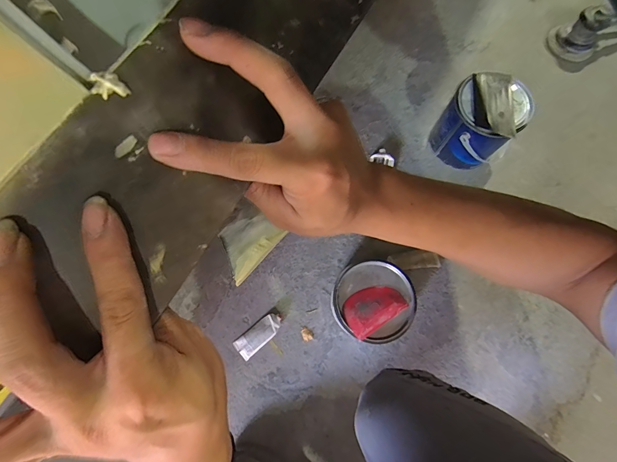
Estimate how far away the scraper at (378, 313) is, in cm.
59.5
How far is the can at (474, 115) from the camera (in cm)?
71.6
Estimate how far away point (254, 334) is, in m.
0.656
